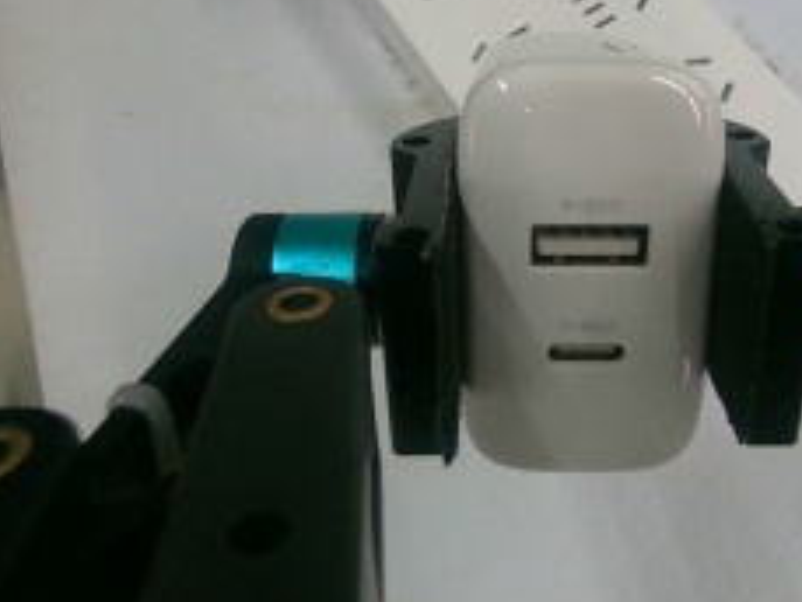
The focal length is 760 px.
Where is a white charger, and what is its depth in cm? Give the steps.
Pixel: (590, 120)
Opposite edges: (468, 246), (709, 262)
Size in the image = sqrt((709 - 468)^2 + (262 - 246)^2) = 242 px
Physical size: about 3.2 cm
Depth = focal length * physical size / size in the image = 760 * 3.2 / 242 = 10.0 cm
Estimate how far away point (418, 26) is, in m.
0.247
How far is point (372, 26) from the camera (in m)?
0.285
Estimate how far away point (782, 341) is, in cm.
8.7
